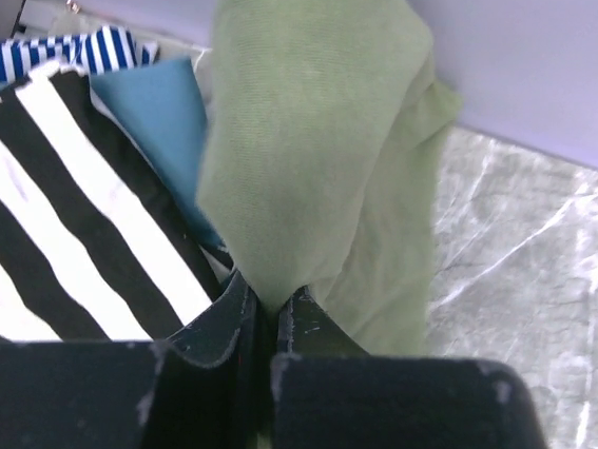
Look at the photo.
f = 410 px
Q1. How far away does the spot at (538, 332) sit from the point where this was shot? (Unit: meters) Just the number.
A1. 0.303

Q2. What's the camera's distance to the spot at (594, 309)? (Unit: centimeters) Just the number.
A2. 30.5

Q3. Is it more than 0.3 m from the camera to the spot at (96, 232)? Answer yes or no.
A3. No.

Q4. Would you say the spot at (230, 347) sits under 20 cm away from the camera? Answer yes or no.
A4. Yes.

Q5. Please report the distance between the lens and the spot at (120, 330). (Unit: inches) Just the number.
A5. 8.7

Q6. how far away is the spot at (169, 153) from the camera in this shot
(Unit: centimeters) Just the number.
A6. 23.7

